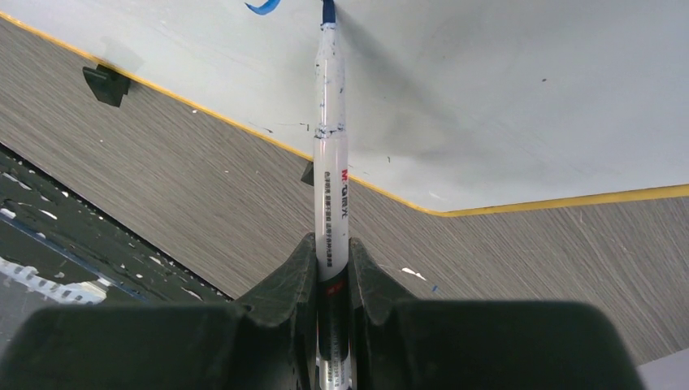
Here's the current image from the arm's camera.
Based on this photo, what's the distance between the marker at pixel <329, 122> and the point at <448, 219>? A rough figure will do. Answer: 222 millimetres
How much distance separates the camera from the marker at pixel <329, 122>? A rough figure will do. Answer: 95 millimetres
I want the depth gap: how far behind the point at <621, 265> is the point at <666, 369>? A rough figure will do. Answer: 70 millimetres
